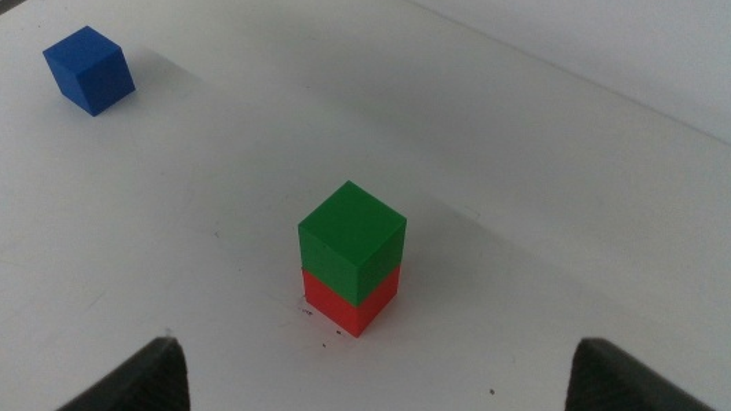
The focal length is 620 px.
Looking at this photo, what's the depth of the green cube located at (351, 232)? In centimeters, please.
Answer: About 38.6 centimeters
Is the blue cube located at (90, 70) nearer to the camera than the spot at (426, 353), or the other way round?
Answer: The spot at (426, 353)
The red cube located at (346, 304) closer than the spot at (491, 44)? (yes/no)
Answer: Yes
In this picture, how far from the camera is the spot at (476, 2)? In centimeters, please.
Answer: About 65.3 centimeters
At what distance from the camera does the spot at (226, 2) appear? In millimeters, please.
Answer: About 709 millimeters
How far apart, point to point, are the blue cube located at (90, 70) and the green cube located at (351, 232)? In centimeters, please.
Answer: About 31.7 centimeters
